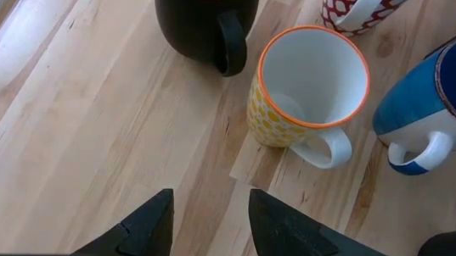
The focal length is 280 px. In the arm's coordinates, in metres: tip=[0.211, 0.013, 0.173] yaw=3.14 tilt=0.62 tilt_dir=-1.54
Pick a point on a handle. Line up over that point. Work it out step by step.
Handle: pixel (432, 156)
Where the gripper would land: (205, 219)
Gap right in the image ≈ 0.182 m
Gap up in the image ≈ 0.045 m
Image right, in the arm's axes = (cos(yaw), sin(yaw)) = (cos(3.14), sin(3.14)) = (-1.000, 0.002)
Image up, in the arm's axes = (-sin(yaw), cos(yaw)) = (-0.002, -1.000)
Move = gap right × image right + gap up × image up = 0.182 × (-1.000, 0.002) + 0.045 × (-0.002, -1.000) = (-0.182, -0.045) m
Goal = tip + move = (0.211, 0.013) + (-0.182, -0.045) = (0.029, -0.032) m
Length of the move = √((-0.182)² + (-0.045)²) = 0.187 m
Lined up before moving (within 0.02 m)? 0.187 ≥ 0.02, so no
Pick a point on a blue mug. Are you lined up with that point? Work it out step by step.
Blue mug: pixel (418, 113)
Where the gripper would land: (205, 219)
Gap right in the image ≈ 0.178 m
Gap up in the image ≈ 0.082 m
Image right, in the arm's axes = (cos(yaw), sin(yaw)) = (cos(3.14), sin(3.14)) = (-1.000, 0.002)
Image up, in the arm's axes = (-sin(yaw), cos(yaw)) = (-0.002, -1.000)
Move = gap right × image right + gap up × image up = 0.178 × (-1.000, 0.002) + 0.082 × (-0.002, -1.000) = (-0.178, -0.082) m
Goal = tip + move = (0.211, 0.013) + (-0.178, -0.082) = (0.033, -0.069) m
Length of the move = √((-0.178)² + (-0.082)²) = 0.196 m
Lined up (within 0.02 m)? 0.196 ≥ 0.02, so no
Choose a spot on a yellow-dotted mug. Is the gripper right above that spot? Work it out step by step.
Yellow-dotted mug: pixel (310, 86)
Where the gripper would land: (205, 219)
Gap right in the image ≈ 0.104 m
Gap up in the image ≈ 0.124 m
Image right, in the arm's axes = (cos(yaw), sin(yaw)) = (cos(3.14), sin(3.14)) = (-1.000, 0.002)
Image up, in the arm's axes = (-sin(yaw), cos(yaw)) = (-0.002, -1.000)
Move = gap right × image right + gap up × image up = 0.104 × (-1.000, 0.002) + 0.124 × (-0.002, -1.000) = (-0.104, -0.124) m
Goal = tip + move = (0.211, 0.013) + (-0.104, -0.124) = (0.107, -0.111) m
Length of the move = √((-0.104)² + (-0.124)²) = 0.162 m
Lined up (within 0.02 m)? 0.162 ≥ 0.02, so no
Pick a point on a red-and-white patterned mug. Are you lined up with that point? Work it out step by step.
Red-and-white patterned mug: pixel (351, 15)
Where the gripper would land: (205, 219)
Gap right in the image ≈ 0.135 m
Gap up in the image ≈ 0.176 m
Image right, in the arm's axes = (cos(yaw), sin(yaw)) = (cos(3.14), sin(3.14)) = (-1.000, 0.002)
Image up, in the arm's axes = (-sin(yaw), cos(yaw)) = (-0.002, -1.000)
Move = gap right × image right + gap up × image up = 0.135 × (-1.000, 0.002) + 0.176 × (-0.002, -1.000) = (-0.135, -0.176) m
Goal = tip + move = (0.211, 0.013) + (-0.135, -0.176) = (0.076, -0.163) m
Length of the move = √((-0.135)² + (-0.176)²) = 0.222 m
Lined up (within 0.02 m)? 0.222 ≥ 0.02, so no
